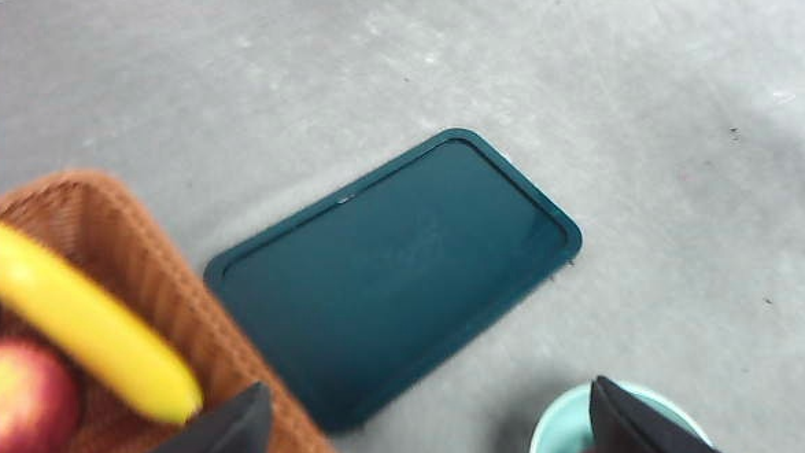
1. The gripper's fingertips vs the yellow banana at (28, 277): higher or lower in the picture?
Lower
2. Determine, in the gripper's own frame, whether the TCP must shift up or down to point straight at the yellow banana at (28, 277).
Down
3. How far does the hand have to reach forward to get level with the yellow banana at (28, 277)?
22.5 cm
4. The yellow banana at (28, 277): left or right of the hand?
Left
